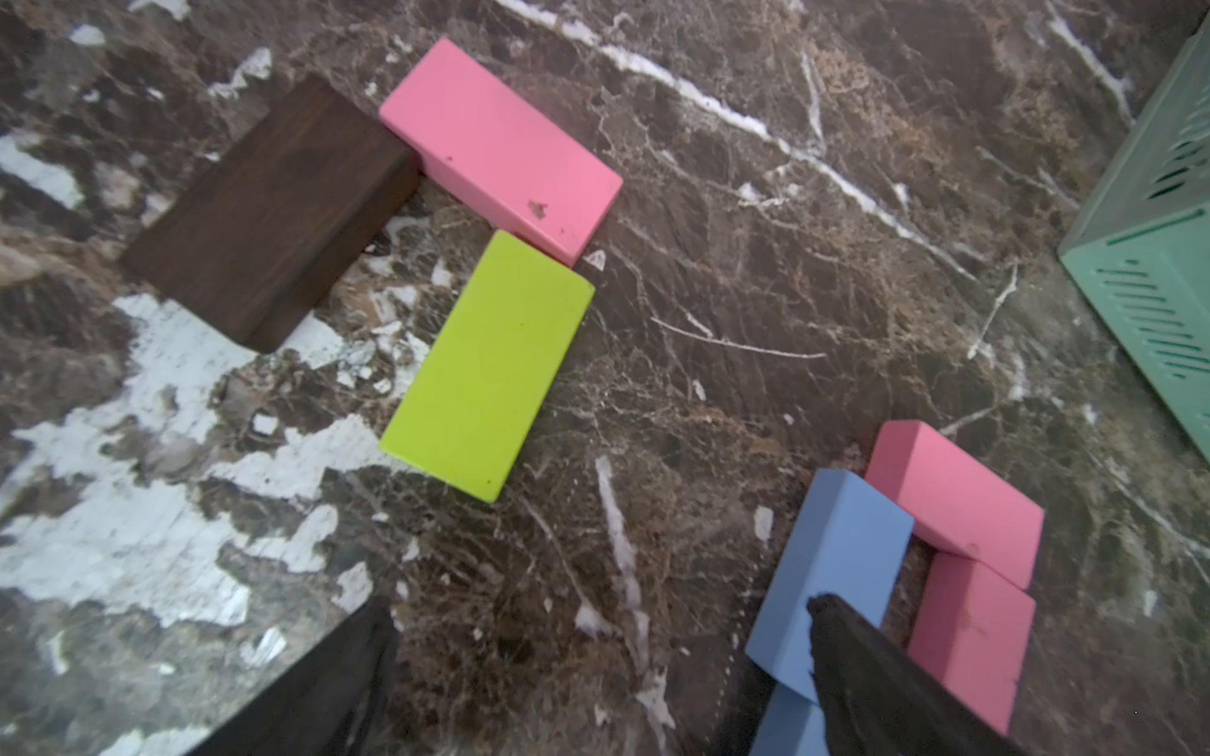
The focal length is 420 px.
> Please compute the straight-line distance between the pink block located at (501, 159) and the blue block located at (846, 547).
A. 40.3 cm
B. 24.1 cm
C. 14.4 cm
C. 14.4 cm
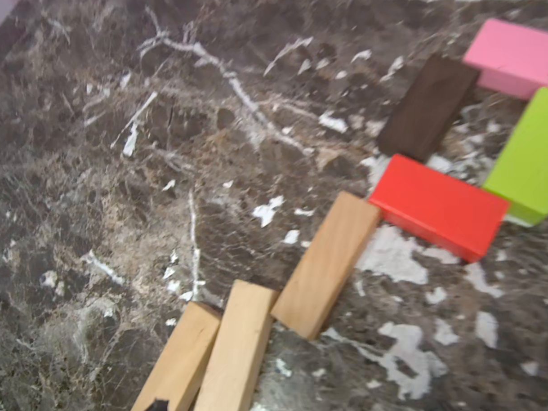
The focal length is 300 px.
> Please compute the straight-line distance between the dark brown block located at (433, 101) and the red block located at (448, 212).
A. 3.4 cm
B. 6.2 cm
B. 6.2 cm
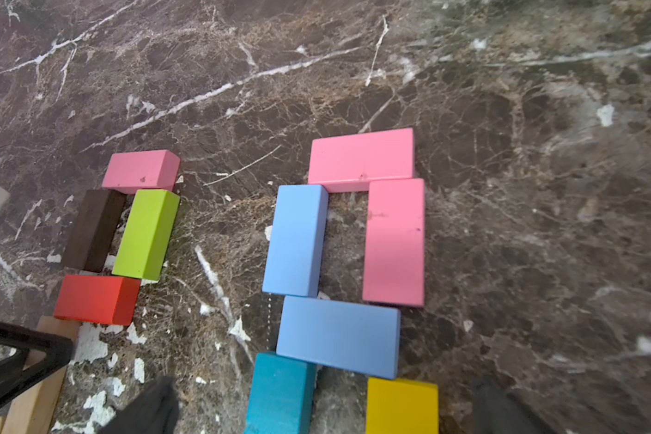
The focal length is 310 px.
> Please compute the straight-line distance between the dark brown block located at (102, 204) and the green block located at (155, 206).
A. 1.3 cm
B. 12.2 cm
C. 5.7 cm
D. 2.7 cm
C. 5.7 cm
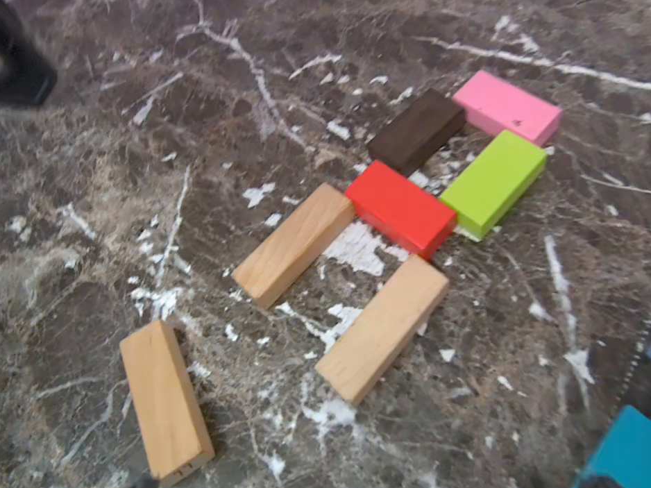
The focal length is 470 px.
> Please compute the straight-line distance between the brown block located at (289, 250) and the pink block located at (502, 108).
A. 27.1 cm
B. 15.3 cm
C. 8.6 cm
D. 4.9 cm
B. 15.3 cm
